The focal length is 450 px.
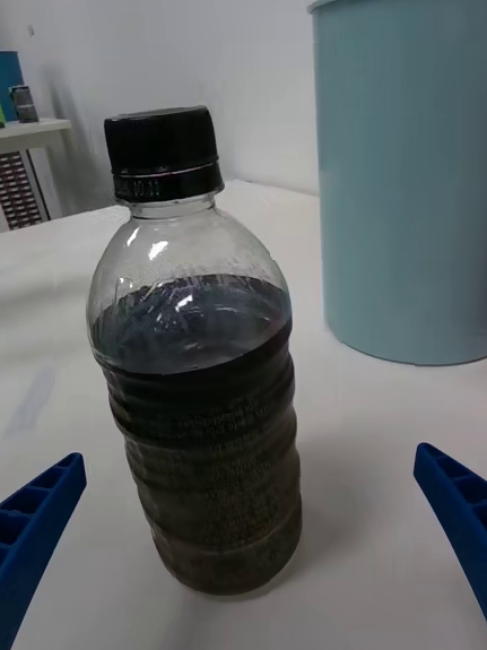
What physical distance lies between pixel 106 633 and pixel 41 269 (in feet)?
1.582

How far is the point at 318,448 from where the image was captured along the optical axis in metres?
0.253

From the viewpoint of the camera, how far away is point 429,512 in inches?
8.20

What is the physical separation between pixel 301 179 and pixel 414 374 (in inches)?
20.74

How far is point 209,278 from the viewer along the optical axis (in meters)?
0.129

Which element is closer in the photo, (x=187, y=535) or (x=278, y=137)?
(x=187, y=535)

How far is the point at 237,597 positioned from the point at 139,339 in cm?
12.8

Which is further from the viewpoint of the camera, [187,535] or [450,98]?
[450,98]

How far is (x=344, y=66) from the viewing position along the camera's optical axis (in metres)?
0.246

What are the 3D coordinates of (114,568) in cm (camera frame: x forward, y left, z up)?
(20.1, 6.0, -11.2)

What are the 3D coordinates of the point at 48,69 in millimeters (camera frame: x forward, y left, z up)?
(1742, 762, 996)

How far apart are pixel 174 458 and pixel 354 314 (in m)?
0.209

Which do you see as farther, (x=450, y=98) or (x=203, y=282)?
(x=450, y=98)

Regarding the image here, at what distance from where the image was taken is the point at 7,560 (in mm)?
93

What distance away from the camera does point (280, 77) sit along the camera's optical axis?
0.699 m

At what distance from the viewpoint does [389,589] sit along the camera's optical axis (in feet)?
0.588

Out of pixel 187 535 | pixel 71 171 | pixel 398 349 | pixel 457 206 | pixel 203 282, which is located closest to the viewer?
pixel 203 282

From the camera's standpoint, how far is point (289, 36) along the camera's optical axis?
652 mm

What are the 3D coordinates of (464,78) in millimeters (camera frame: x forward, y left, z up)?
(218, -109, 121)

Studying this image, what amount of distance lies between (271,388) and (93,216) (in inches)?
28.10

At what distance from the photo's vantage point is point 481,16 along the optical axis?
0.204 metres

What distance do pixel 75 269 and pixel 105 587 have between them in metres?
0.433

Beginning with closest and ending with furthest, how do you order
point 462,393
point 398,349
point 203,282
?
point 203,282 < point 462,393 < point 398,349
